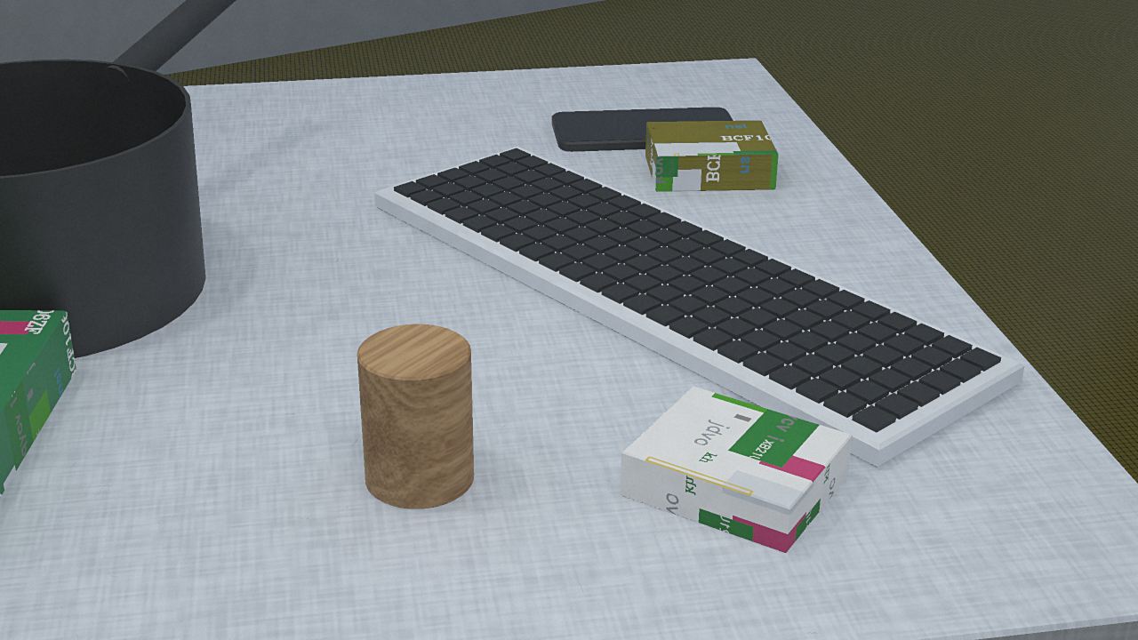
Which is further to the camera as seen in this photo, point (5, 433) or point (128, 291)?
point (128, 291)

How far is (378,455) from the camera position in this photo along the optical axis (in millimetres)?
733

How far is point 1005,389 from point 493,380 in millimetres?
283

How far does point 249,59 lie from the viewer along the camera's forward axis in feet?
11.112

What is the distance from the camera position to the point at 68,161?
100.7 cm

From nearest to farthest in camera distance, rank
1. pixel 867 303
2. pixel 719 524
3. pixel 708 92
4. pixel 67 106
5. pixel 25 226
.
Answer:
pixel 719 524 < pixel 25 226 < pixel 867 303 < pixel 67 106 < pixel 708 92

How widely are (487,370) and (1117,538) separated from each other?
1.130ft

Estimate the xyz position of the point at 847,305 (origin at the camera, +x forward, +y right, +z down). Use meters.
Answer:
(0.899, 0.164, -0.009)

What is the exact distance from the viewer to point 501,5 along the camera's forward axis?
12.060 ft

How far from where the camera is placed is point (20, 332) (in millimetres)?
815

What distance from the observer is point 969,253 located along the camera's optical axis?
2538mm

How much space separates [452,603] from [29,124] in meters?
0.502

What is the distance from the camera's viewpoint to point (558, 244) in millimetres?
970

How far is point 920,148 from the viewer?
116.29 inches

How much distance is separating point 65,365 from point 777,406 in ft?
1.278

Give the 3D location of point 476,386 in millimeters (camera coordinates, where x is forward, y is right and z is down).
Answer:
(846, -51, 37)

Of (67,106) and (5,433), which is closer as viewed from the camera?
(5,433)
